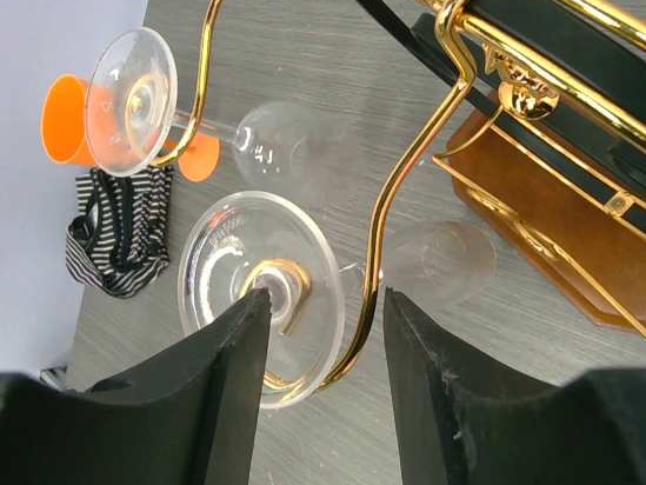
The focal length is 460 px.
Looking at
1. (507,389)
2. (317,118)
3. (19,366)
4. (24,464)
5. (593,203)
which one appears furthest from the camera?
(19,366)

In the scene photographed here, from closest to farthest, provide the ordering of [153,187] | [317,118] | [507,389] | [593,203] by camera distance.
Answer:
[507,389]
[593,203]
[317,118]
[153,187]

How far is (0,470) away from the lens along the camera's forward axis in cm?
3.5

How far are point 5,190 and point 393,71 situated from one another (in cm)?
55.1

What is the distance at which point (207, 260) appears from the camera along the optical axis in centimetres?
16.8

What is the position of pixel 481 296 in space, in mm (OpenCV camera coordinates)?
(133, 45, 383)

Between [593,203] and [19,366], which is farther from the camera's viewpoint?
[19,366]

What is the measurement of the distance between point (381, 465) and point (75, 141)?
0.433 meters

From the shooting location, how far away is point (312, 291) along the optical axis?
0.153 metres

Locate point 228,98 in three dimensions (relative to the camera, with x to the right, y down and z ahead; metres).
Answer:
(-0.111, -0.171, 0.550)

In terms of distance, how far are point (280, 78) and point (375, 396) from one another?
0.346 m

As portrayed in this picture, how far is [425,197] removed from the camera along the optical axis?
0.412 metres

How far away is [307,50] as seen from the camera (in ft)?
1.599

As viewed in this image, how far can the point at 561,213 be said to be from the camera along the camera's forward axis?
1.114 feet

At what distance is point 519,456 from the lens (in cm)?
5.0

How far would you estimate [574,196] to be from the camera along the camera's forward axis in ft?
1.101

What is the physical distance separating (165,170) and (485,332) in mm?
438

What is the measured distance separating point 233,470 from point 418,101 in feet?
1.246

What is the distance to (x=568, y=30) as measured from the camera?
8.9 cm

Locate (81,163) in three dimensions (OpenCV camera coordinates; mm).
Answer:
(-232, -77, 448)

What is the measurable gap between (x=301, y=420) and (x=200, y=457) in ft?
1.433

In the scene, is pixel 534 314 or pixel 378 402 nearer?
pixel 534 314

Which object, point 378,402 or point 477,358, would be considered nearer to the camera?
point 477,358
